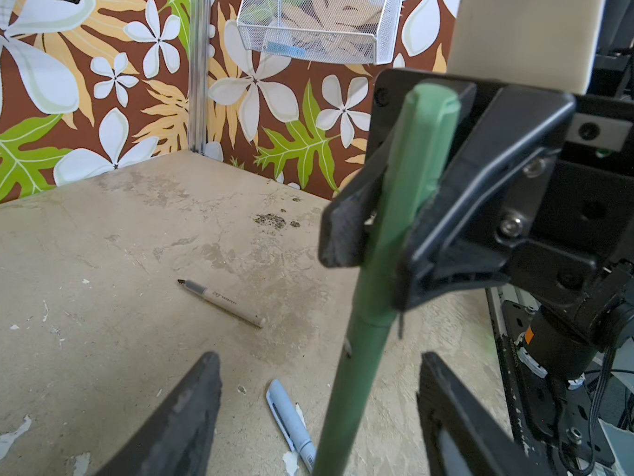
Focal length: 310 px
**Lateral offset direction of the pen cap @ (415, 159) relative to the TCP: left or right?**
Right.

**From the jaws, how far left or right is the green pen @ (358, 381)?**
1.2 cm to the right.

